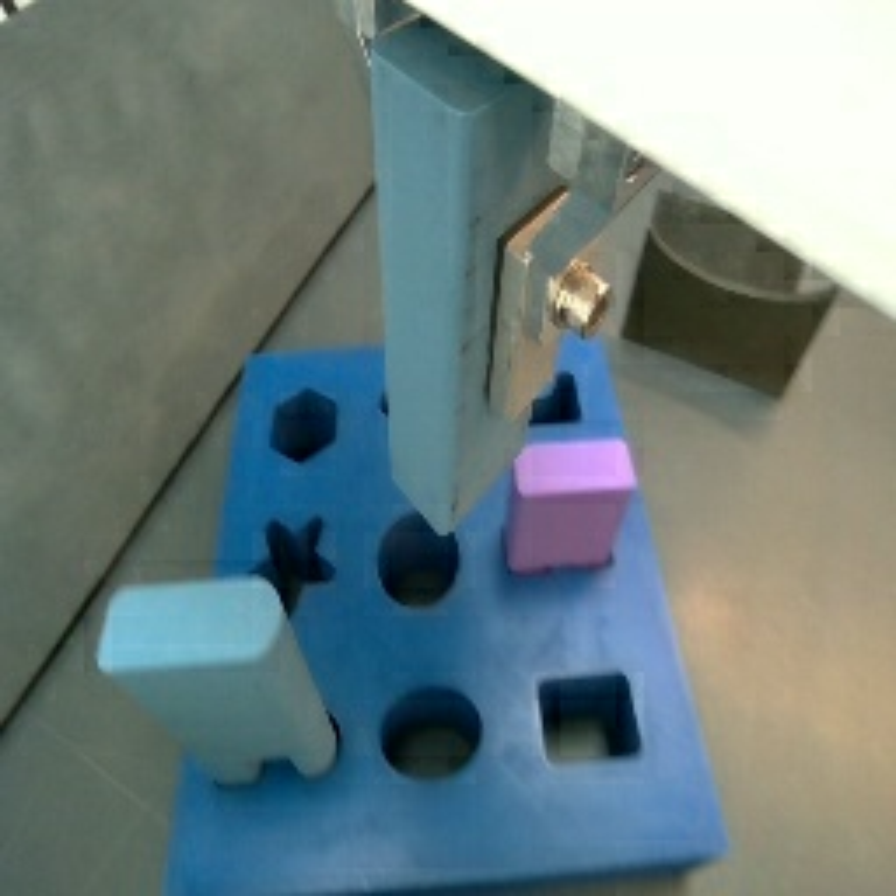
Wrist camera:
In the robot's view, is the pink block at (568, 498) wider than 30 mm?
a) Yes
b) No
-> a
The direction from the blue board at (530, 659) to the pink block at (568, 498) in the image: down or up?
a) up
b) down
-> a
